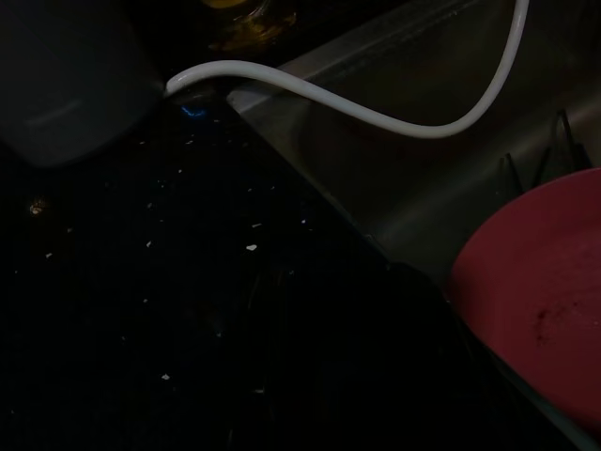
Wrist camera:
1. Need depth of the pink plate at (x=539, y=302) from the camera.
9.9 inches
2. Which object lies further away from the lens, point (x=115, y=116) or the white hose at (x=375, y=116)?
The white hose at (x=375, y=116)
3. Depth of point (x=315, y=122) from the viewer?
11.6 inches
4. Could you estimate how far point (x=535, y=377) is from the camera?
9.8 inches
5. How far does the camera sit from point (x=436, y=179)?
16.3 inches
6. Depth of point (x=542, y=325) minus depth of point (x=53, y=113)?
1.4 inches
7. what's the real distance the pink plate at (x=539, y=302) to point (x=53, y=113)
12.6 inches
